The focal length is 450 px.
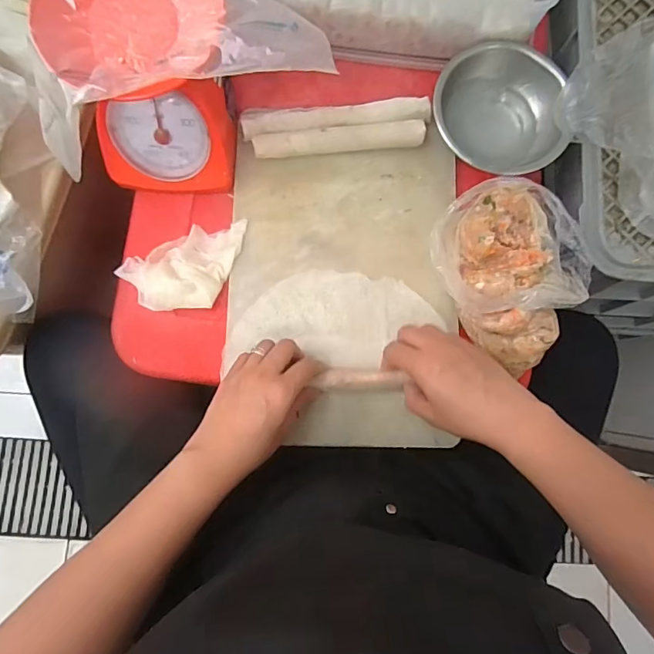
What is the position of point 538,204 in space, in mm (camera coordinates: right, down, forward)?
(214, -124, 456)

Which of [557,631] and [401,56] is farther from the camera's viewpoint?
[401,56]

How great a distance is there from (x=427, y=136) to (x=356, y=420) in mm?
341

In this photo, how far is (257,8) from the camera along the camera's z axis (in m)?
0.407

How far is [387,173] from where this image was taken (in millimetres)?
539

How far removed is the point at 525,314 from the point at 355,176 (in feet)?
0.823

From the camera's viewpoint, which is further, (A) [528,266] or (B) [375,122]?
(B) [375,122]

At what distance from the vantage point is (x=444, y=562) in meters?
0.256

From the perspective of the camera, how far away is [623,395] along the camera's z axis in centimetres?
97.9

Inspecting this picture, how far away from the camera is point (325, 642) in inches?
7.55

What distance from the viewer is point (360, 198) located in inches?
21.00

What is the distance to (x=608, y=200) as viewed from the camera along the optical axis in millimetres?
496

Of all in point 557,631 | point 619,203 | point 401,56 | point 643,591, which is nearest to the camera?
point 557,631

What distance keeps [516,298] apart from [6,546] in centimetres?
119.6

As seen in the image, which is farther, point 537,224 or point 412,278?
point 412,278

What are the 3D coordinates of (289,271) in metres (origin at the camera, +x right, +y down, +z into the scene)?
(-0.043, -0.063, 0.516)

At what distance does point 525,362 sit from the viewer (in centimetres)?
46.7

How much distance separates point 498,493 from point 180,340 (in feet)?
1.273

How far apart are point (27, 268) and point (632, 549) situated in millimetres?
622

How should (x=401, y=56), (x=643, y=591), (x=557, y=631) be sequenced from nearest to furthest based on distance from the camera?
1. (x=557, y=631)
2. (x=643, y=591)
3. (x=401, y=56)

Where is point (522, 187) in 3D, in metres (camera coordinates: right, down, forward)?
(0.199, -0.143, 0.460)

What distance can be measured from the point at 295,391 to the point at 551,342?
0.851 feet

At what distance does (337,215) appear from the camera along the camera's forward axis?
53.0 centimetres
